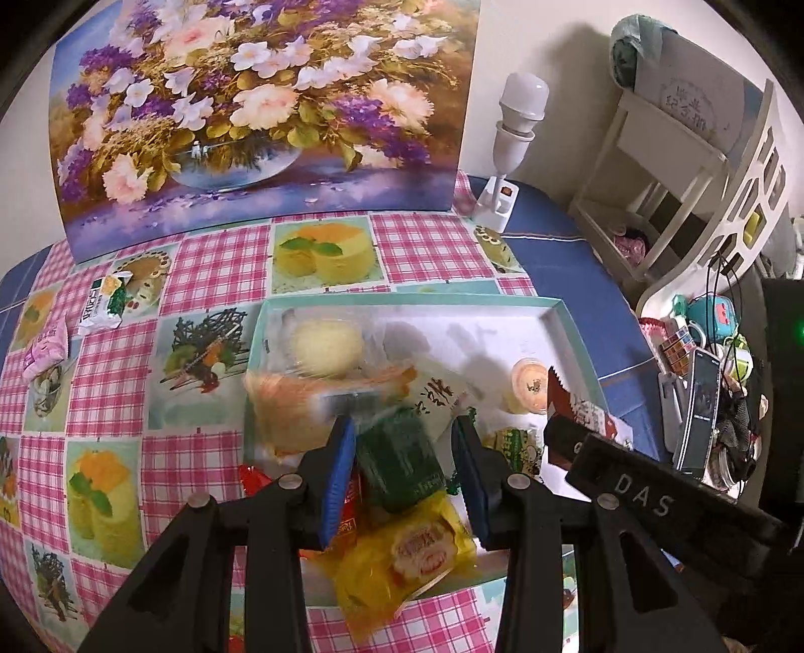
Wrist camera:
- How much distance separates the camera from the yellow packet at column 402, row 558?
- Estimated at 13.4 cm.
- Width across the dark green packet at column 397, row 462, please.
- Best guess: 4.3 cm.
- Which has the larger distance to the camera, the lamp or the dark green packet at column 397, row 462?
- The lamp is further away.
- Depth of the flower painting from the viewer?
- About 24.9 cm.
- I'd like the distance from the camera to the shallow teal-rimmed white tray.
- I'd say 29.6 cm.
